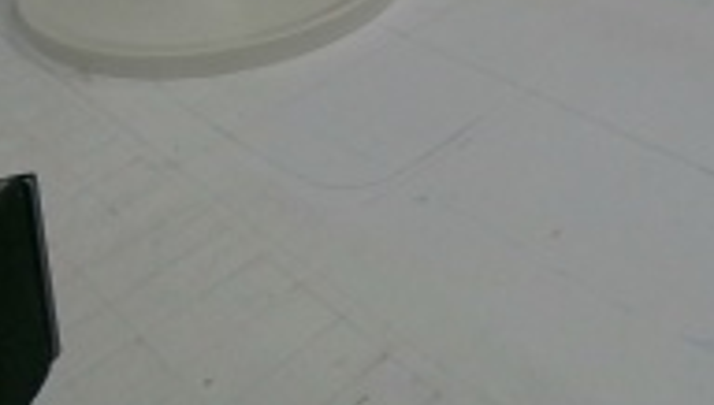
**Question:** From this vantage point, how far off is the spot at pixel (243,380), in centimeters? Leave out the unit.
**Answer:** 23.1

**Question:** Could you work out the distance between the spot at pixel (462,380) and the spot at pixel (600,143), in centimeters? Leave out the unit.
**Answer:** 11.9

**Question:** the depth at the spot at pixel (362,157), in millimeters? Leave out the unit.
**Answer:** 302

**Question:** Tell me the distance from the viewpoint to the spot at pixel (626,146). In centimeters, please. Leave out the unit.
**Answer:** 29.6

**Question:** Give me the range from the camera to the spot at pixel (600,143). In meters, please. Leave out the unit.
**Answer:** 0.299

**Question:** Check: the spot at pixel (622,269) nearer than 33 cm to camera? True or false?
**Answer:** True

